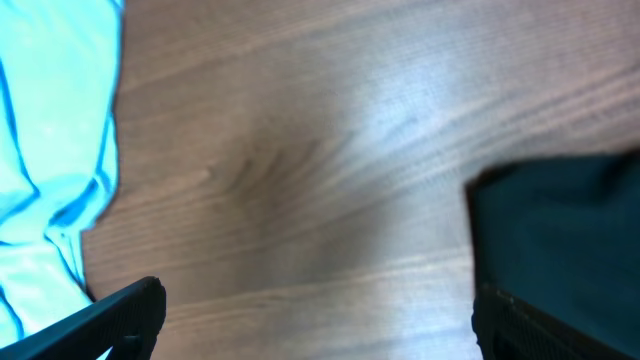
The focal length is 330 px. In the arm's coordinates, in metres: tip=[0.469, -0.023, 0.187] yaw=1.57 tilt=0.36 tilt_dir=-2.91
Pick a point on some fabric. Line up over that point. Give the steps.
Fabric: at (58, 33)
Going straight down, the gripper lands at: (338, 196)
Offset right in the image: about -0.243 m
Offset up in the image: about 0.138 m
Image right, in the arm's axes = (cos(yaw), sin(yaw)) = (cos(1.57), sin(1.57)) = (0.001, 1.000)
Image up, in the arm's axes = (-sin(yaw), cos(yaw)) = (-1.000, 0.001)
Move = offset right * image right + offset up * image up = -0.243 * (0.001, 1.000) + 0.138 * (-1.000, 0.001) = (-0.138, -0.243) m
Goal = tip + move = (0.469, -0.023) + (-0.138, -0.243) = (0.331, -0.266) m
Length of the move = sqrt((-0.138)^2 + (-0.243)^2) = 0.279 m
Lined up already (within 0.02 m)? 0.279 >= 0.02, so no
